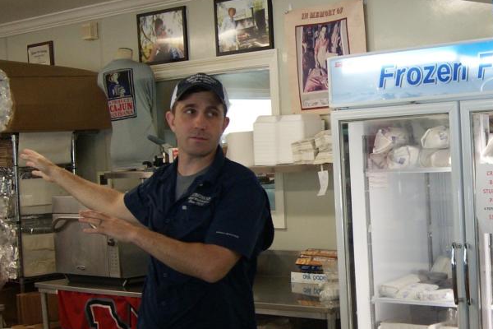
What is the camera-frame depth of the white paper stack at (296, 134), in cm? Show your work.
Edge pixels: (292, 114), (292, 162)
Real size across the view ≈ 27.8 cm
Size in pixels = 162 − 114 = 48 px
Focal length ≈ 970 px
Distance from the camera = focal length × real size ÷ size in pixels = 970 × 27.8 ÷ 48 = 561.8 cm
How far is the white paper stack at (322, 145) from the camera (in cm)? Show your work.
Edge pixels: (323, 130), (323, 164)
Real size across the view ≈ 18.9 cm
Size in pixels = 164 − 130 = 34 px
Distance from the camera = focal length × real size ÷ size in pixels = 970 × 18.9 ÷ 34 = 539.2 cm
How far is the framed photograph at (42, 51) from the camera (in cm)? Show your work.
Edge pixels: (26, 52), (54, 52)
Real size across the view ≈ 22.1 cm
Size in pixels = 54 − 26 = 28 px
Distance from the camera = focal length × real size ÷ size in pixels = 970 × 22.1 ÷ 28 = 765.6 cm
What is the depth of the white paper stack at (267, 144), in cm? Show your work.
Edge pixels: (266, 115), (264, 166)
Real size across the view ≈ 29.5 cm
Size in pixels = √((266 − 264)² + (166 − 115)²) = 51 px
Distance from the camera = focal length × real size ÷ size in pixels = 970 × 29.5 ÷ 51 = 561.1 cm
